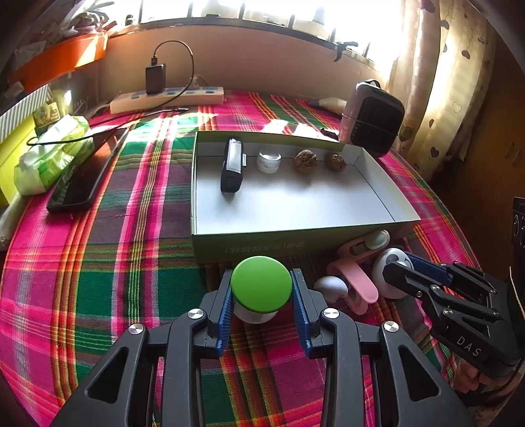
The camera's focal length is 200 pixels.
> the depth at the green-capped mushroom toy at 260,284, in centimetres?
10.1 centimetres
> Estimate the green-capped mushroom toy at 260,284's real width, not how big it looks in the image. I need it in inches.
1.2 inches
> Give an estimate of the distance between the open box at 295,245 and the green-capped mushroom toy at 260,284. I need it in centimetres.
5.8 centimetres
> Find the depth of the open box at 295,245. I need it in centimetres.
15.1 centimetres
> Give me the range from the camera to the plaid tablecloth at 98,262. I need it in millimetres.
121 millimetres
